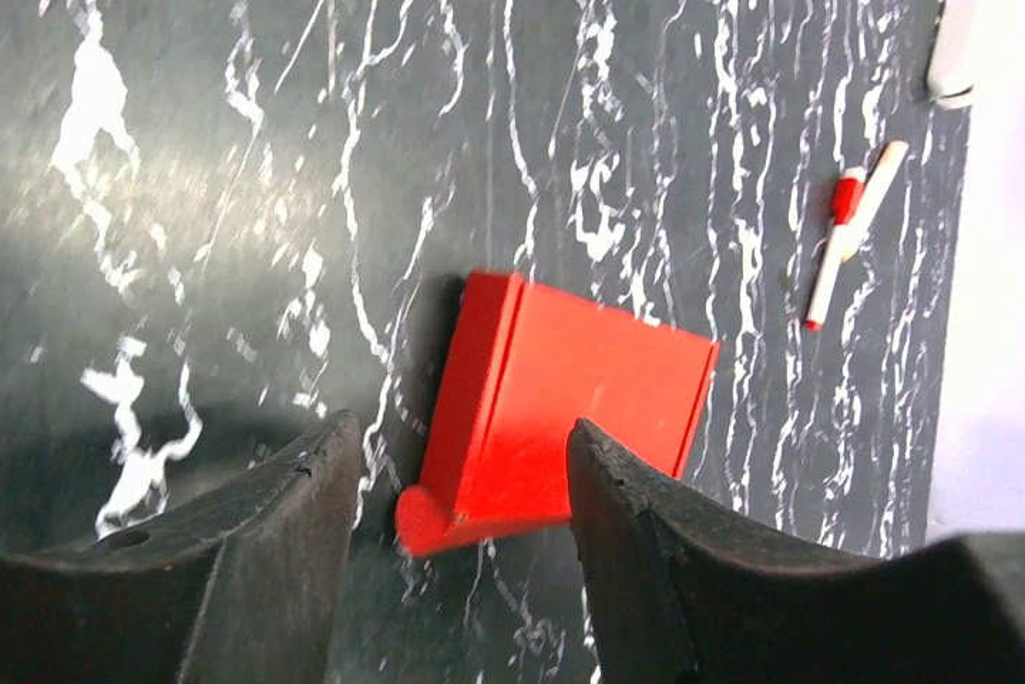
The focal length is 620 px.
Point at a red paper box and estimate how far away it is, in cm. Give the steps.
Pixel: (558, 362)
Edges: (526, 531), (597, 305)
Size in the image = sqrt((597 - 526)^2 + (531 - 305)^2) = 237 px
Physical size: about 8.6 cm
Depth = focal length * physical size / size in the image = 620 * 8.6 / 237 = 22.5 cm
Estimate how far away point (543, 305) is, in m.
0.207
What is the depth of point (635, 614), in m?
0.087
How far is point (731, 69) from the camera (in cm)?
31.6
